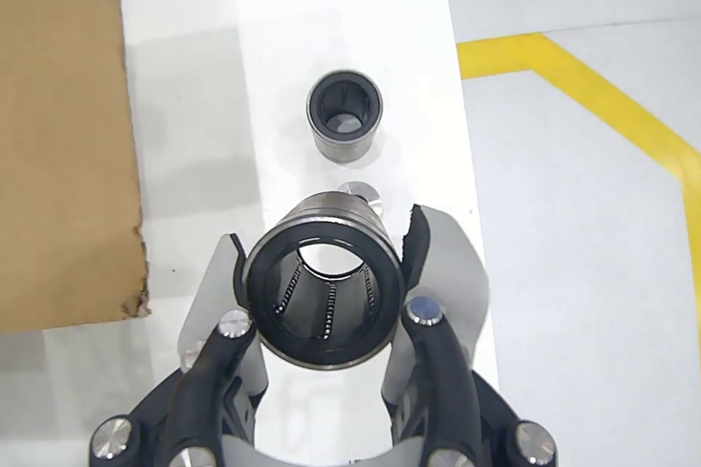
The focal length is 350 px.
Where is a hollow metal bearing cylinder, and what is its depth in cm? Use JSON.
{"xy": [344, 102], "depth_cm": 27.1}
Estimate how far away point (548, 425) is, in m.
0.860
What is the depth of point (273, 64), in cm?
30.1
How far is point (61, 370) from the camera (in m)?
0.317
